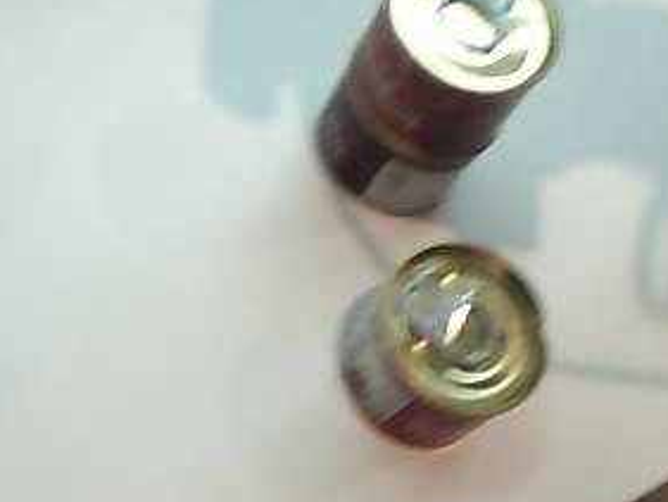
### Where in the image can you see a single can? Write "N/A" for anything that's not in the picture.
(448, 343)

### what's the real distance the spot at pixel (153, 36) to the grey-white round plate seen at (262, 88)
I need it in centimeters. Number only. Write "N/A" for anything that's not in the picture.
N/A

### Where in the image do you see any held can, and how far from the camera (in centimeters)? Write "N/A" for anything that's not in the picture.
N/A

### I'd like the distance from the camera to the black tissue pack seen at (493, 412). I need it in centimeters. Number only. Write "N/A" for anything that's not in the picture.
N/A

